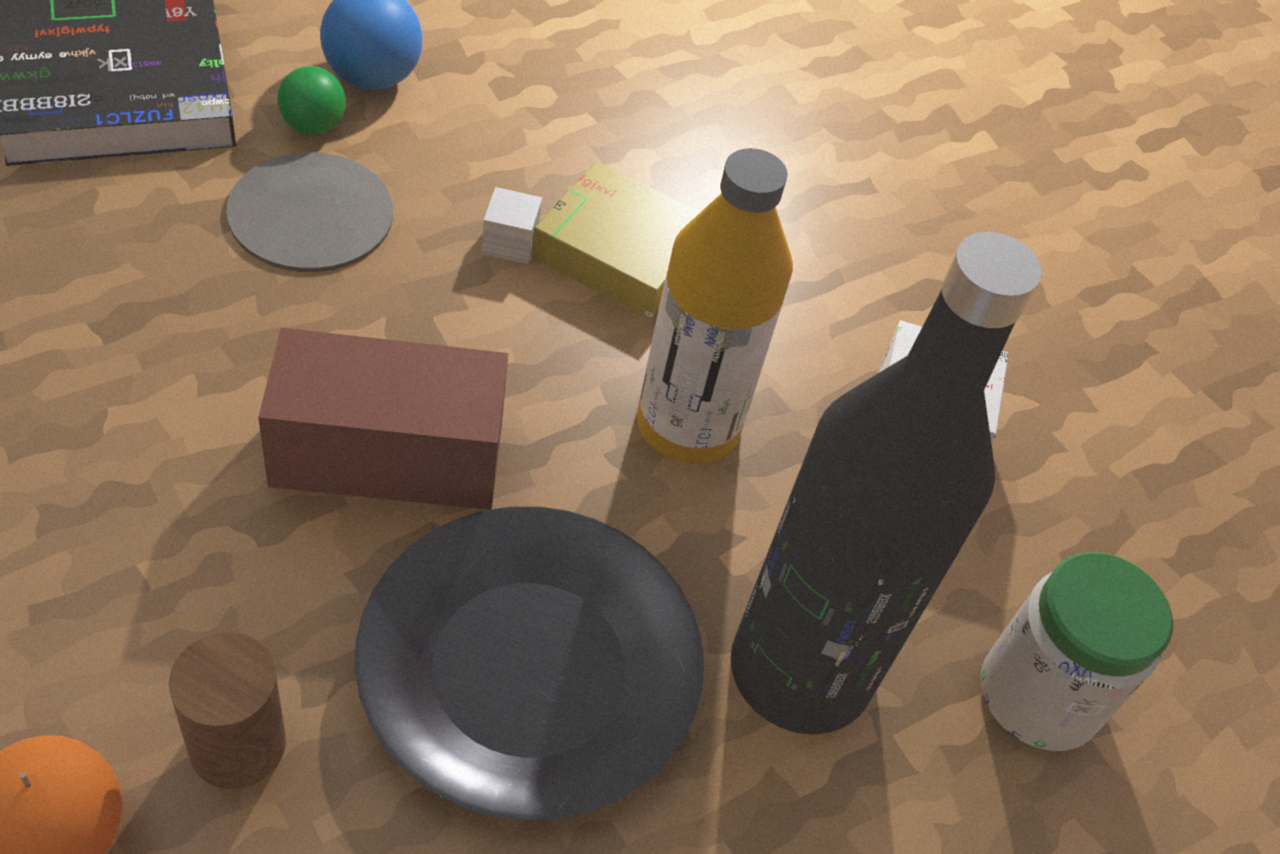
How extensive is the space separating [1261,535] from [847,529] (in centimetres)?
37.4

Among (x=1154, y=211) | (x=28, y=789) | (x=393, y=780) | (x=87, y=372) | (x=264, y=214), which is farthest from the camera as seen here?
(x=1154, y=211)

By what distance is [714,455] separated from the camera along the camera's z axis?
78.9cm

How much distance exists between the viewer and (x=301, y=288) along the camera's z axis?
0.829 meters

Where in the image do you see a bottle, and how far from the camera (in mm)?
(882,504), 548 mm

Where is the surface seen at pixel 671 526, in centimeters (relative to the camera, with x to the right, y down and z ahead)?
(1.7, 5.4, 76.3)

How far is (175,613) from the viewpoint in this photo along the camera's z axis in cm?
69.2

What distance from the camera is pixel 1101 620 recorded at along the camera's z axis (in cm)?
64.8

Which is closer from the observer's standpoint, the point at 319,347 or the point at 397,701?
the point at 397,701

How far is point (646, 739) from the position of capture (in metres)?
0.670

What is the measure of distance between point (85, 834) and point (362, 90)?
537mm

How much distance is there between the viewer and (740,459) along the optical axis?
0.796m

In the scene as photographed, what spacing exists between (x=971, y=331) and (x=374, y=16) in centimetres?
54.0

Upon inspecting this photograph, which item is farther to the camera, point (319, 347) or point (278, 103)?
point (278, 103)

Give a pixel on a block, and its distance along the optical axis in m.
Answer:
[383,418], 0.704 m

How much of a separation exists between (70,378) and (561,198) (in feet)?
0.997

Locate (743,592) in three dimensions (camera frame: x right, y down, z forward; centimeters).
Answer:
(5.5, 8.8, 74.3)

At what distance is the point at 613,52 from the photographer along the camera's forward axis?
39.35 inches

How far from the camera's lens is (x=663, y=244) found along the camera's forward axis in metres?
0.853
